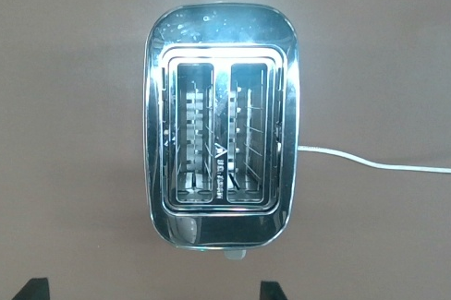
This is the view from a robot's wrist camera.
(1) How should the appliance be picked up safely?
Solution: Make sure it is unplugged and cool, then grip it by its outer sides and keep clear of the cord.
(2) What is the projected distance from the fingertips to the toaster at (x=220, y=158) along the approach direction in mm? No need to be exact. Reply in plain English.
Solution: The approach-axis offset between the TCP and the toaster at (x=220, y=158) is 211 mm.
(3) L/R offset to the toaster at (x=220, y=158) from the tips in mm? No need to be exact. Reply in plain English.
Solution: The lateral move that lines the hand up with the toaster at (x=220, y=158) is 53 mm to the right.
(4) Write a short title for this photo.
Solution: Shiny kitchen appliance from above
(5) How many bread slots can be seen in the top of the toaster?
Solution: There are two bread slots.
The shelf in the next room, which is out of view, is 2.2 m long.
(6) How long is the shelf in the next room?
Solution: The shelf is 2.2 m long.
